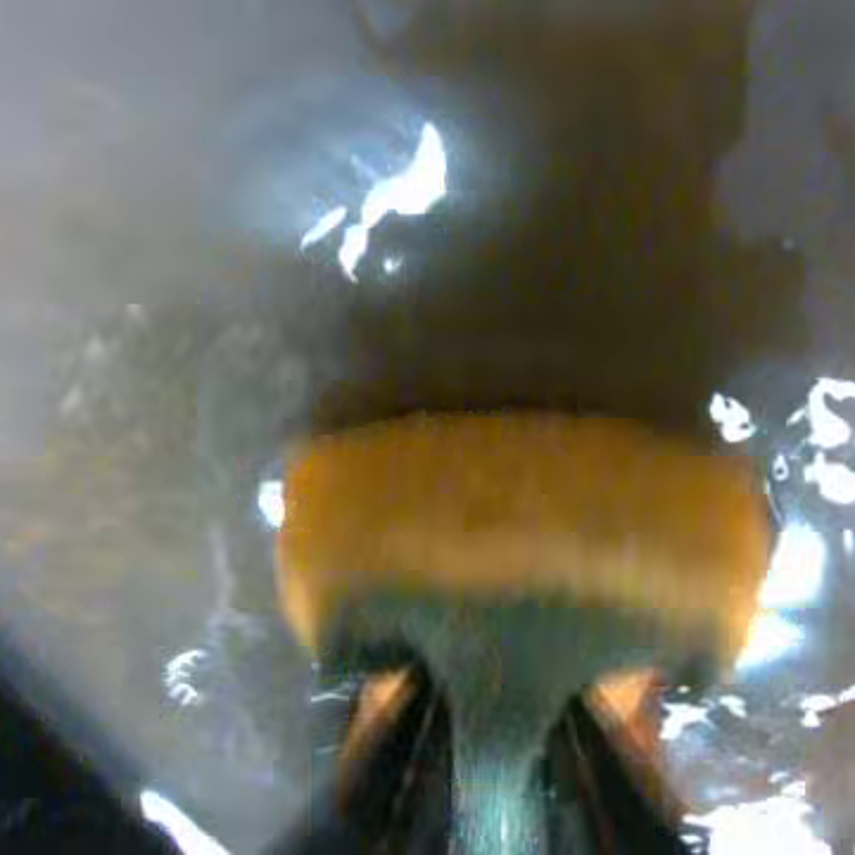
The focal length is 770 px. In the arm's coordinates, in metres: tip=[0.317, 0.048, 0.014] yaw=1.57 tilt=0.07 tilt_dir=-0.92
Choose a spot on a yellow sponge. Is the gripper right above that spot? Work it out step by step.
Yellow sponge: at (526, 535)
Spot straight below the gripper: (492, 707)
Error right in the picture ≈ 0.004 m
Error up in the picture ≈ 0.025 m
Picture right, in the arm's axes = (cos(yaw), sin(yaw)) = (cos(1.57), sin(1.57)) = (0.001, 1.000)
Picture up, in the arm's axes = (-sin(yaw), cos(yaw)) = (-1.000, 0.001)
Move = error right × picture right + error up × picture up = 0.004 × (0.001, 1.000) + 0.025 × (-1.000, 0.001) = (-0.025, 0.004) m
New position = tip + move = (0.317, 0.048) + (-0.025, 0.004) = (0.292, 0.052) m
Distance to move = √((-0.025)² + 0.004²) = 0.025 m
Lined up (within 0.02 m)? 0.025 ≥ 0.02, so no
